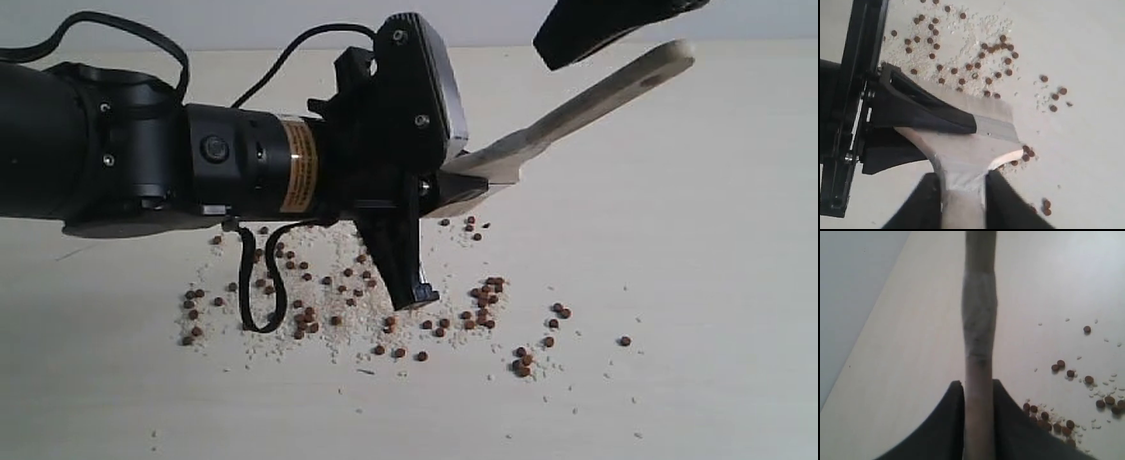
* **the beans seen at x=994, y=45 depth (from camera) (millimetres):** 405
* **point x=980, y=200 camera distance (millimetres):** 115
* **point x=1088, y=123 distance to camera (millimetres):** 370
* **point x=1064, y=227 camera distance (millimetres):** 359
